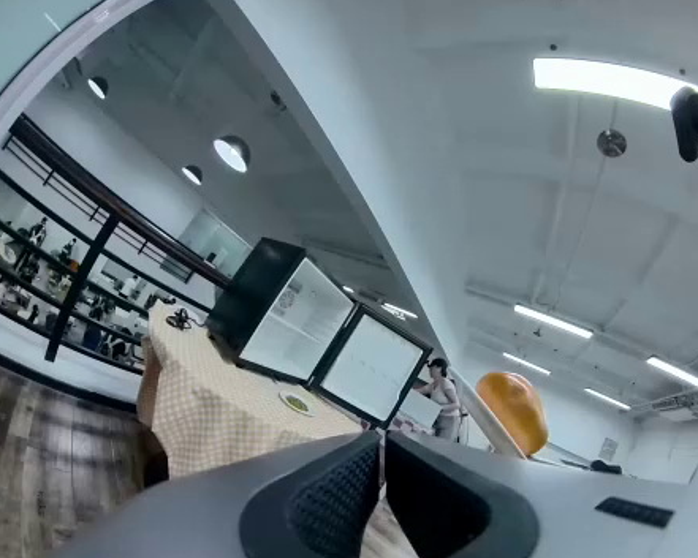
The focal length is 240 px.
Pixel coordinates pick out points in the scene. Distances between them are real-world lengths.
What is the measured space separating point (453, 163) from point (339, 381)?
114.08 inches

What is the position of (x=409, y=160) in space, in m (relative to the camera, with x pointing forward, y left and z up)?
(2.233, -0.568, 1.192)

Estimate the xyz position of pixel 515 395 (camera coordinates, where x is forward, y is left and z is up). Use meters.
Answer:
(0.179, -0.159, -0.111)

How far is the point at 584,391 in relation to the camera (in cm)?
375.6

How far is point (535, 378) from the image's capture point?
15.017ft

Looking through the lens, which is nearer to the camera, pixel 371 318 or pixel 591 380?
pixel 371 318

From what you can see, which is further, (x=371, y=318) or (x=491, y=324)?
(x=491, y=324)

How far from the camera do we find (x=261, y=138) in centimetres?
326.6

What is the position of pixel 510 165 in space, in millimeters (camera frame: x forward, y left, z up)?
(2279, -1788, 1367)

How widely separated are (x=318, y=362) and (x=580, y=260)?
3593mm

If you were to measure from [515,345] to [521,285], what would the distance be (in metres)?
2.070

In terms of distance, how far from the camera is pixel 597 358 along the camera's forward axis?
10.464ft

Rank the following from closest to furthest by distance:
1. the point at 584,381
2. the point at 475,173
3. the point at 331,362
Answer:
the point at 331,362
the point at 475,173
the point at 584,381

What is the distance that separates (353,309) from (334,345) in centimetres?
19.6

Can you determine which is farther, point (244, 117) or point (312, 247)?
point (312, 247)

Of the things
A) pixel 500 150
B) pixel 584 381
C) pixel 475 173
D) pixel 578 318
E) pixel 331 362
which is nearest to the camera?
pixel 331 362

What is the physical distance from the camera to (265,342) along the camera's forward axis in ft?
2.867

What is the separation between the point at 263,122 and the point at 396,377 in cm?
351.0

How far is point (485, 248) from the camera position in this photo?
3560 mm

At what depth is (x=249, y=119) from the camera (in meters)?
3.016

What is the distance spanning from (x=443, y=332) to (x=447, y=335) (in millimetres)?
272

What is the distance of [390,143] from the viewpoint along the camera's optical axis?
2.000 m

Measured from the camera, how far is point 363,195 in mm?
1969
